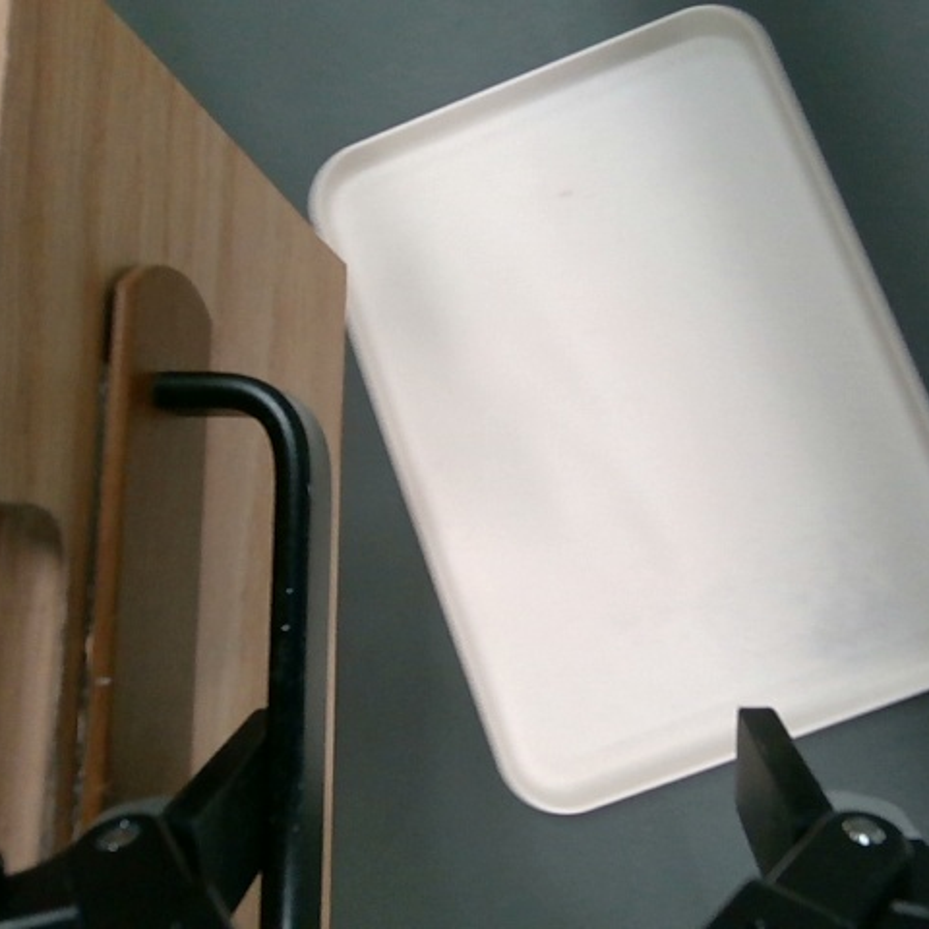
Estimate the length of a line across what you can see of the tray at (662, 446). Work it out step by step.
Physical size ≈ 27.7 cm
Edges: (405, 497), (892, 319)
Size in the image = √((892 - 405)² + (497 - 319)²) = 519 px
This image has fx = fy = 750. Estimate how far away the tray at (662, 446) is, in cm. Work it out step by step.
Distance = focal length · physical size / size in the image = 750 · 27.7 / 519 = 40.0 cm
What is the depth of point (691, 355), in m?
0.399
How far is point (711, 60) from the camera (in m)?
0.413
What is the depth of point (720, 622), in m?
0.385
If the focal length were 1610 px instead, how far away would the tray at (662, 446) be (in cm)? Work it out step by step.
Distance = focal length · physical size / size in the image = 1610 · 27.7 / 519 = 85.9 cm
